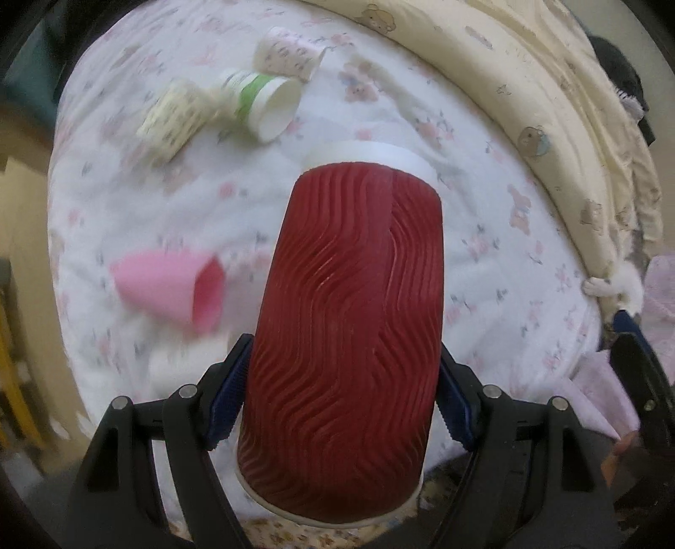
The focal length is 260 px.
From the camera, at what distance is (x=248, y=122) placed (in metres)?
0.210

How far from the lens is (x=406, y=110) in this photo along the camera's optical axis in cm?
27.7

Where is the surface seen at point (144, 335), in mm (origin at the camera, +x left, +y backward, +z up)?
(200, -207, -66)

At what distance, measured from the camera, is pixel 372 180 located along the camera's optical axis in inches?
3.23

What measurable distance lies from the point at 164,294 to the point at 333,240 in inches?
6.34

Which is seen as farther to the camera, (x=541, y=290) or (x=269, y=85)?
(x=541, y=290)

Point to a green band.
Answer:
[252,96]

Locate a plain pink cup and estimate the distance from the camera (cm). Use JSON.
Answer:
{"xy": [169, 292], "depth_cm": 16.7}

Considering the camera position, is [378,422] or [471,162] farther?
[471,162]

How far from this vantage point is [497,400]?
0.209 feet

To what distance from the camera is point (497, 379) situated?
0.267 metres

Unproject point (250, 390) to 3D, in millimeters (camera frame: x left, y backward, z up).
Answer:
(32, -83, -43)

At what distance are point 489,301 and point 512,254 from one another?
73 millimetres

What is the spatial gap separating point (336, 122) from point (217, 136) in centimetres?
13.6

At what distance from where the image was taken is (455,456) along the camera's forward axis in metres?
0.242

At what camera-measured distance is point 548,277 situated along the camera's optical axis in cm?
29.2

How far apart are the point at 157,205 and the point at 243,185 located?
0.322 ft

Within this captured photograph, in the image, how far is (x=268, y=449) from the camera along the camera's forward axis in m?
0.071

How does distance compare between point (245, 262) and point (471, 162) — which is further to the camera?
point (471, 162)
